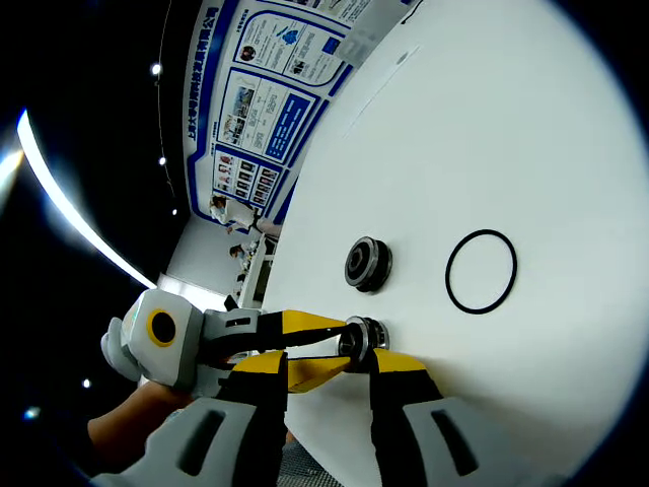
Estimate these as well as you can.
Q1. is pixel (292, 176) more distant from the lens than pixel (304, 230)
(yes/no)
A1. yes

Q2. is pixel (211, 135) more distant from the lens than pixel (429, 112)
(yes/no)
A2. yes

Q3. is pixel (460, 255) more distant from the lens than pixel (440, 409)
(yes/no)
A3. yes

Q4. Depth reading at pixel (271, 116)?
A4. about 203.9 cm

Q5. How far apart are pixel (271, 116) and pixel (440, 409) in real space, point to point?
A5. about 264.6 cm

